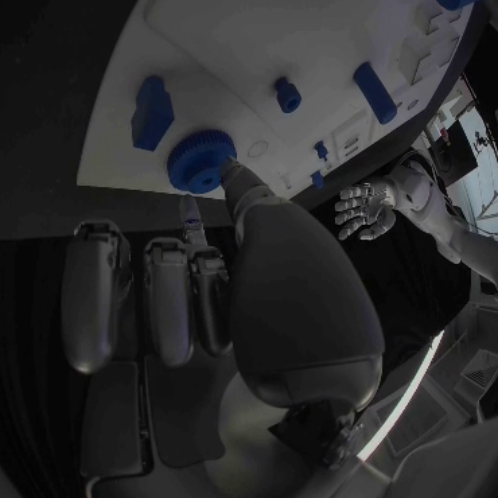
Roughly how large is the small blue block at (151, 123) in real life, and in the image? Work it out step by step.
Real size ~ 3.1 cm
Endpoints: (146, 150), (161, 78)
Apparent size = sqrt((161 - 146)**2 + (150 - 78)**2) = 74 px
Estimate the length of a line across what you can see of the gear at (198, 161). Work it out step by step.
Real size ~ 5.3 cm
Endpoints: (181, 190), (218, 129)
Apparent size = sqrt((218 - 181)**2 + (190 - 129)**2) = 71 px
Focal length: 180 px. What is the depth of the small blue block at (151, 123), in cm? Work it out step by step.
Distance = focal length * real size / apparent size = 180 * 3.1 / 74 = 7.5 cm
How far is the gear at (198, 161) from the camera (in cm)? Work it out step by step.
Distance = focal length * real size / apparent size = 180 * 5.3 / 71 = 13.4 cm
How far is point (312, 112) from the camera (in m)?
0.134
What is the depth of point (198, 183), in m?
0.147
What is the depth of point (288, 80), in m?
0.097
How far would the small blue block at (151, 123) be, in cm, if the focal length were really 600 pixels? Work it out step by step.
Distance = focal length * real size / apparent size = 600 * 3.1 / 74 = 25.1 cm
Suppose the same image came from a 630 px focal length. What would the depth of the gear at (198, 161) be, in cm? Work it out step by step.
Distance = focal length * real size / apparent size = 630 * 5.3 / 71 = 47.0 cm
